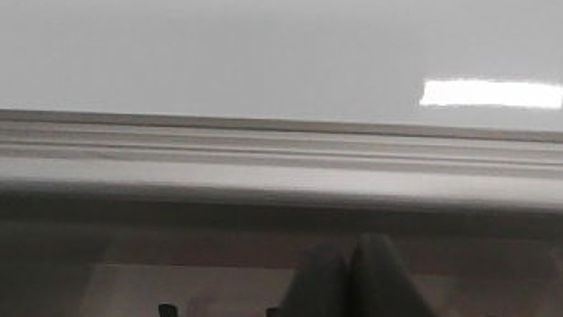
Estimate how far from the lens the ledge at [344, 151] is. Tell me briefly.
It's 7.9 in away.
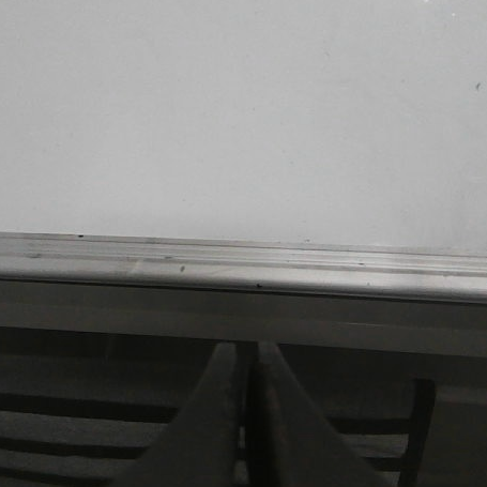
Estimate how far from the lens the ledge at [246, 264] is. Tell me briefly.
It's 8.9 in away.
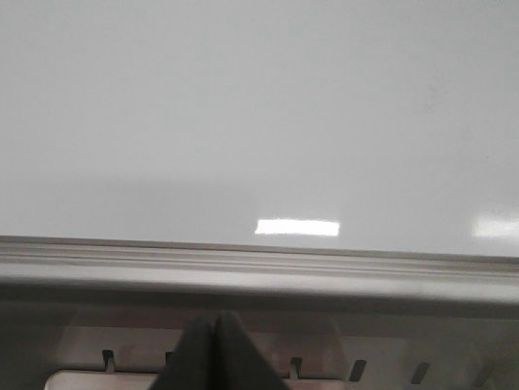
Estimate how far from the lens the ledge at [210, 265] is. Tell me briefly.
It's 7.9 in away.
